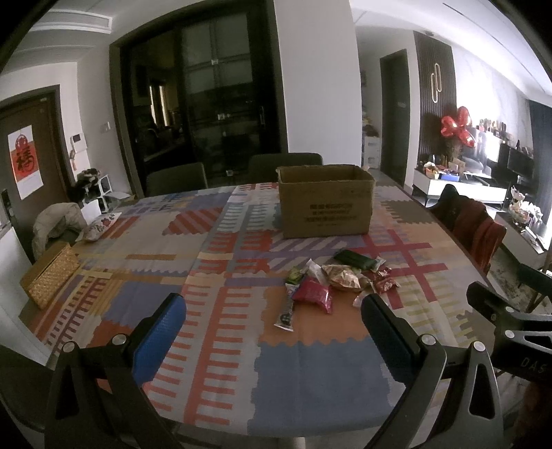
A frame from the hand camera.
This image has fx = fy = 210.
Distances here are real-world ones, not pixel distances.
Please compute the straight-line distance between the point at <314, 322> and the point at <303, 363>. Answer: 0.079 meters
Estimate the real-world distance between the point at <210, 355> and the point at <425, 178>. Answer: 2.671 meters
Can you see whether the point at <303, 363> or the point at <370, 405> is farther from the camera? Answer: the point at <303, 363>
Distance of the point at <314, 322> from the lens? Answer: 0.332 meters
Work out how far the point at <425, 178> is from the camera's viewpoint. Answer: 1.964 meters
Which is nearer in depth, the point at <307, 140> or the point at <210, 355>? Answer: the point at <210, 355>
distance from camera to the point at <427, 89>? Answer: 1.595 meters
